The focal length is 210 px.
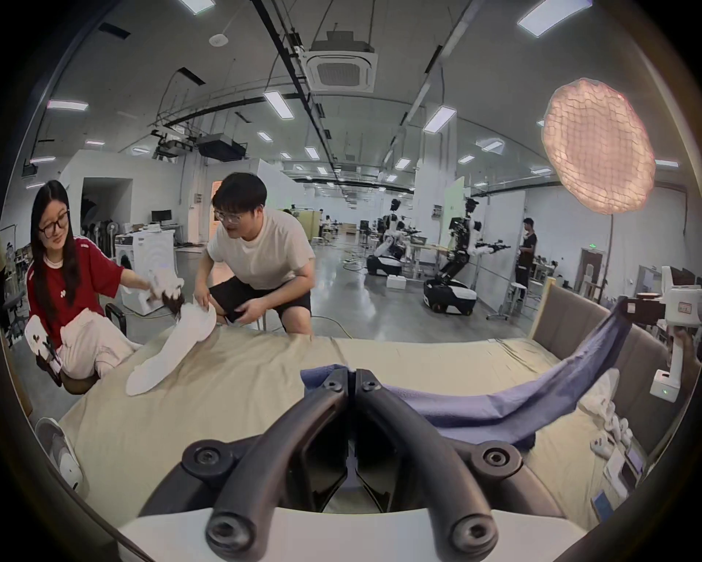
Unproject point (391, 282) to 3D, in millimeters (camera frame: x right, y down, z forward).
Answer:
(657, 10, 3365)

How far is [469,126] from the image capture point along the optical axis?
4.679 metres

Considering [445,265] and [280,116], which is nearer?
[445,265]

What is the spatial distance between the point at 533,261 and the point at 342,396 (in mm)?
4352

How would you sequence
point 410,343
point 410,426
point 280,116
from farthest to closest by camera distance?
point 280,116 > point 410,343 > point 410,426

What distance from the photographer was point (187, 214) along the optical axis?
503.4 centimetres

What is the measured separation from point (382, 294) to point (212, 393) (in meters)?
2.743

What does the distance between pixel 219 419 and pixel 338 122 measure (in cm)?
755.6

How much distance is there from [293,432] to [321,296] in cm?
271.2

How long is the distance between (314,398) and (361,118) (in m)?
7.340

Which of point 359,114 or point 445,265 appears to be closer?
point 445,265

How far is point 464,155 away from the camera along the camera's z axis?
5523 millimetres

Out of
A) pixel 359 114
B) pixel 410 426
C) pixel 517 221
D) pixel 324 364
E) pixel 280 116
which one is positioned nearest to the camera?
pixel 410 426

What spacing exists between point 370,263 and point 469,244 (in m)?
2.078

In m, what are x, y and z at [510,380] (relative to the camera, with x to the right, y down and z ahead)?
(0.630, 0.391, 0.601)

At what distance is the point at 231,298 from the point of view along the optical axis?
1.028 meters

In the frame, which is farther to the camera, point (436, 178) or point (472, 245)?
point (436, 178)

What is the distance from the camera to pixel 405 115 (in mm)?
4600

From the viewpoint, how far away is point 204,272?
36.90 inches

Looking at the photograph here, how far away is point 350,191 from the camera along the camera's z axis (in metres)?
6.551

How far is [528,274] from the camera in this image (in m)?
2.864

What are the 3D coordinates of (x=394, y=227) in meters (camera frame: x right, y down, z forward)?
(0.824, -1.035, 3.810)

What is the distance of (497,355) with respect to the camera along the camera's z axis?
778 millimetres
